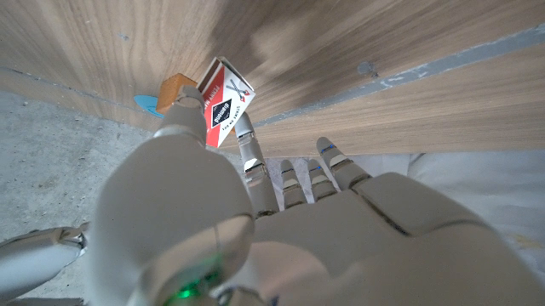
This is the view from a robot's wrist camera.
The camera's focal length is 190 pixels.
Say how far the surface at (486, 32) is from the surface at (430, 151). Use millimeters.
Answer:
278mm
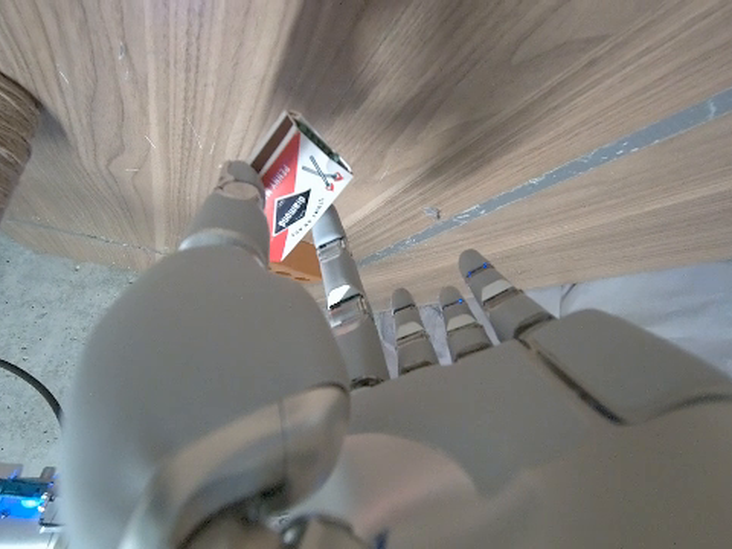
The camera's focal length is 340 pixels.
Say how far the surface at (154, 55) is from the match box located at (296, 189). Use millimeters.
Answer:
122mm
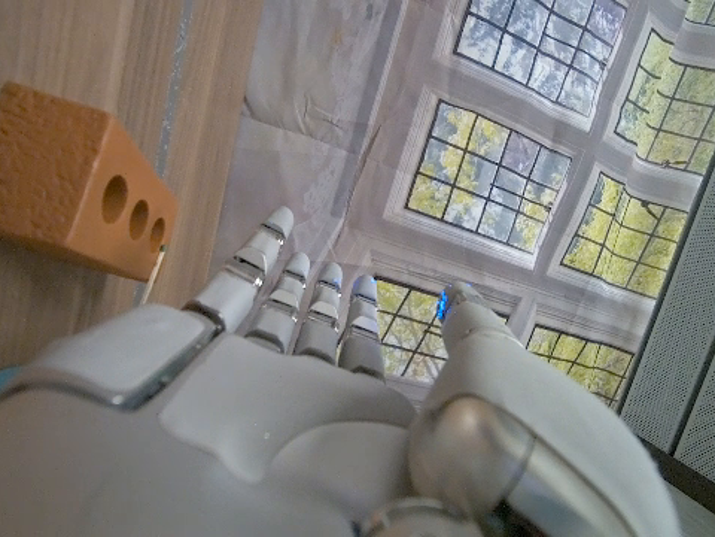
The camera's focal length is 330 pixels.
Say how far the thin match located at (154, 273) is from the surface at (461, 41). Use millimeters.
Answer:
547mm
